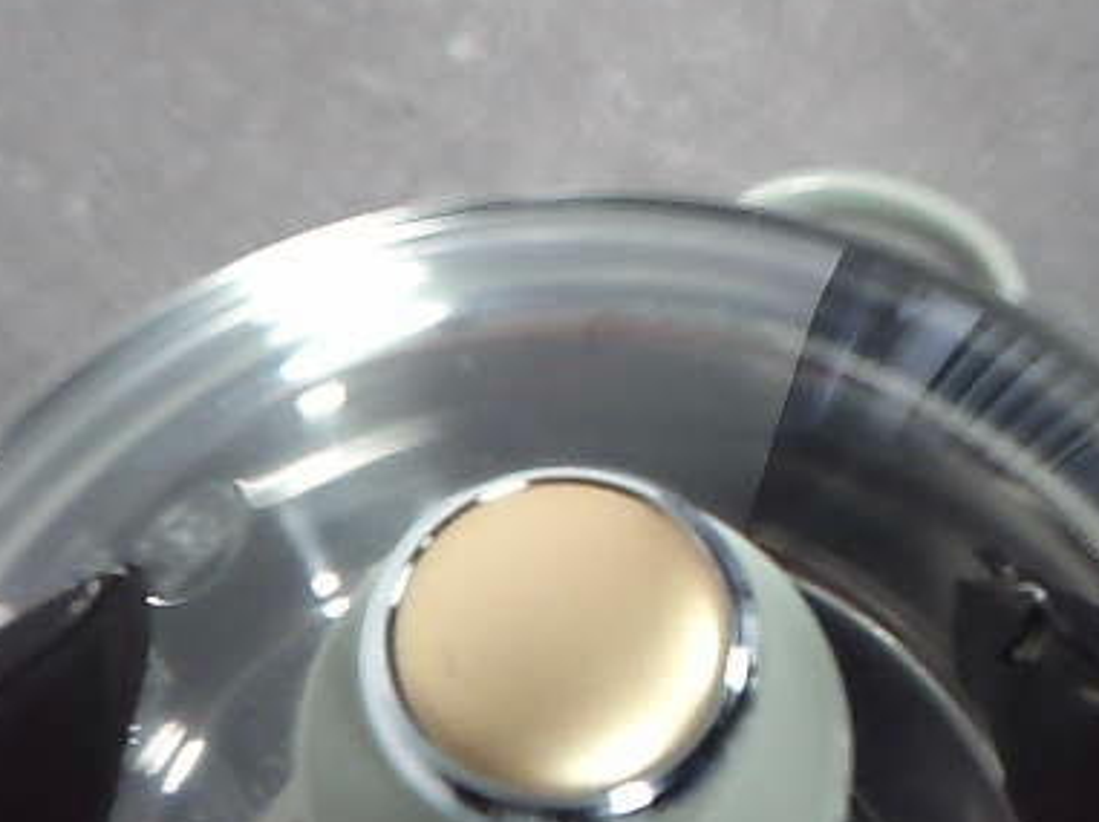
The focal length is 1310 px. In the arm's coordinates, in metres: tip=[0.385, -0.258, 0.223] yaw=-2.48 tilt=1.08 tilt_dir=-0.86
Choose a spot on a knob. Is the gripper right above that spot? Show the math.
Knob: at (563, 650)
Going straight down, the gripper lands at: (568, 679)
Gap right in the picture ≈ -0.001 m
Gap up in the picture ≈ 0.004 m
Picture right, in the arm's axes = (cos(yaw), sin(yaw)) = (cos(-2.48), sin(-2.48)) = (-0.789, -0.614)
Picture up, in the arm's axes = (-sin(yaw), cos(yaw)) = (0.614, -0.789)
Move = gap right · picture right + gap up · picture up = -0.001 · (-0.789, -0.614) + 0.004 · (0.614, -0.789) = (0.003, -0.003) m
Target = tip + move = (0.385, -0.258) + (0.003, -0.003) = (0.388, -0.261) m
Distance to move = √(0.003² + (-0.003)²) = 0.004 m
Lined up (within 0.02 m)? 0.004 < 0.02, so yes
